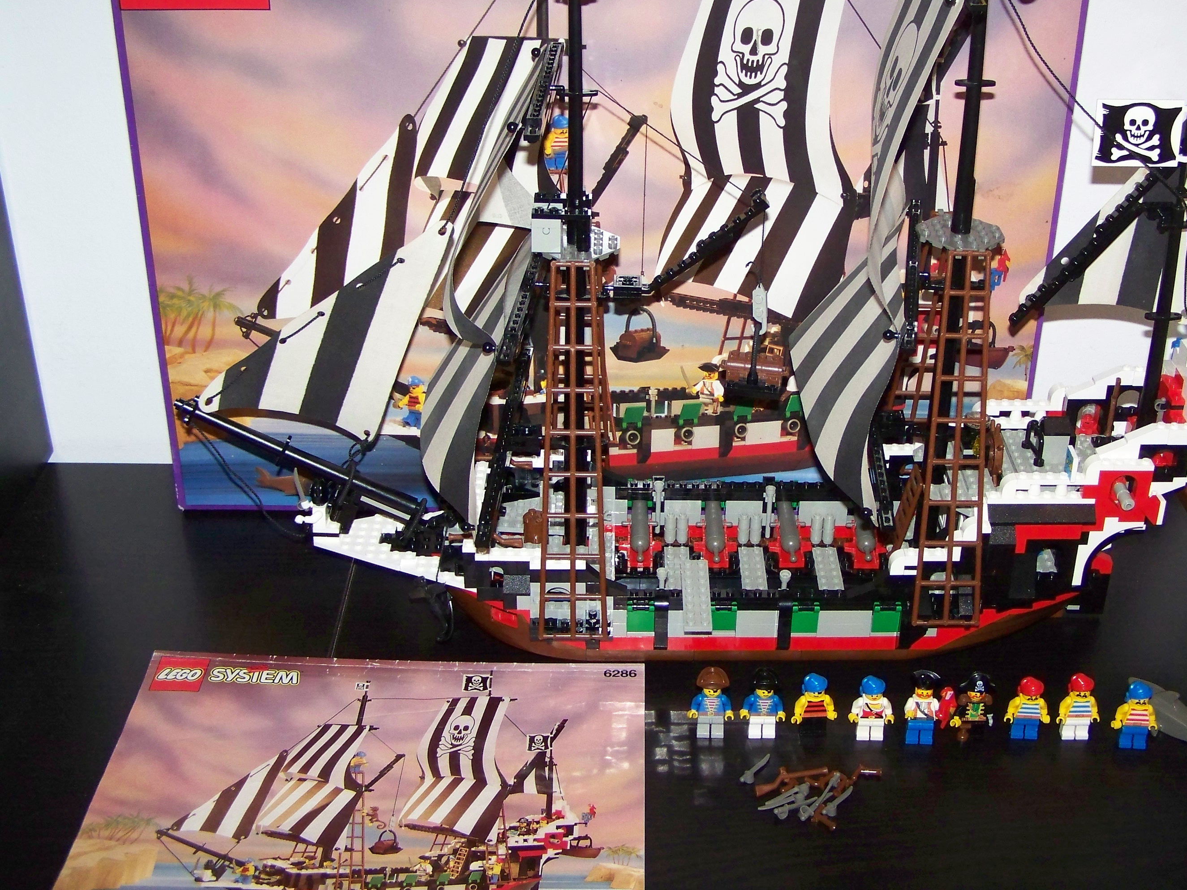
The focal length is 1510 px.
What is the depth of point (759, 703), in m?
0.85
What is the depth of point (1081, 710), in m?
0.85
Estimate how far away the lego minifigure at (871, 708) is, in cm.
86.1
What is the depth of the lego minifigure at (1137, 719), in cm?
85.5
